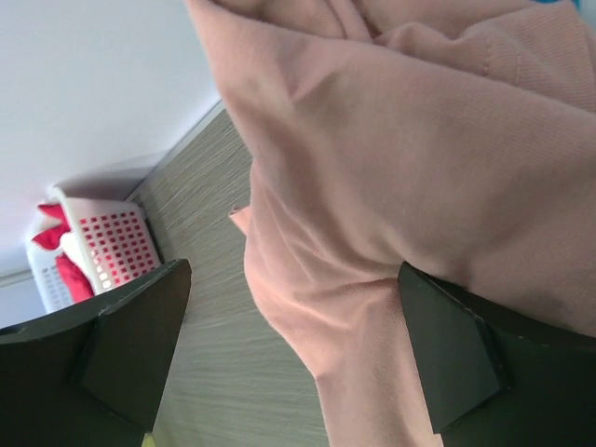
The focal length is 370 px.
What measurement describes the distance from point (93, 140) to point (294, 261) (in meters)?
0.292

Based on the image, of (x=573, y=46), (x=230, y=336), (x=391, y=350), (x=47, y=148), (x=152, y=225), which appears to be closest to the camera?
(x=573, y=46)

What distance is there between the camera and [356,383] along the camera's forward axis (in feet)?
0.519

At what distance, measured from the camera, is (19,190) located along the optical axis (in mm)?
405

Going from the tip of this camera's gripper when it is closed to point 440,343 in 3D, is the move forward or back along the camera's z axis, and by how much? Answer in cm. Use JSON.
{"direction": "back", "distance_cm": 4.1}

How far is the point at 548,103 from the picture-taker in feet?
0.311

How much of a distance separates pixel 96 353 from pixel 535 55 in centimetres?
13.8

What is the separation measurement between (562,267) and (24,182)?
47.1cm

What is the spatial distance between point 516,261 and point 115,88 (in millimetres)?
296

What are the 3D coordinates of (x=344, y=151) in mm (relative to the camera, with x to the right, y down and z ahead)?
(16, -26, 131)

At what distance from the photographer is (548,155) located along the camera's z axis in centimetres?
9.5

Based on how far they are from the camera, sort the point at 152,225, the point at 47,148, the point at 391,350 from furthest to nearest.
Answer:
1. the point at 152,225
2. the point at 47,148
3. the point at 391,350

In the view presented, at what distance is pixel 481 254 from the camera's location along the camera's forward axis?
11.2cm

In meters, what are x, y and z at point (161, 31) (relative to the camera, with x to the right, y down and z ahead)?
(-0.091, -0.127, 0.239)

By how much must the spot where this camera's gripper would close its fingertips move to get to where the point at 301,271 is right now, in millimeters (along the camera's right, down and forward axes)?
(4, 4, 17)

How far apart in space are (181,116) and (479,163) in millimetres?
341

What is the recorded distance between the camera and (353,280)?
0.506 feet

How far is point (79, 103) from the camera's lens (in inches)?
11.20

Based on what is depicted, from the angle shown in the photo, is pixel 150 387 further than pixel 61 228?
No

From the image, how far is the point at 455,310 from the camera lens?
0.097m

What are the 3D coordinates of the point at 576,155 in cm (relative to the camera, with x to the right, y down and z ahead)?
(7.1, -1.8, 9.3)

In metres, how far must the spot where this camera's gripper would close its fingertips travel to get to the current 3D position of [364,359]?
0.051

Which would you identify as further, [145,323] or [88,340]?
[145,323]

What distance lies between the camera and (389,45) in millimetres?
121

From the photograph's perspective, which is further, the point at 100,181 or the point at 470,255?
the point at 100,181

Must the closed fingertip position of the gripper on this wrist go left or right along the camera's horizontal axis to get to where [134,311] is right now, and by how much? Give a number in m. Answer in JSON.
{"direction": "left", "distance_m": 0.043}

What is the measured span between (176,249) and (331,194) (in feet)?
1.285
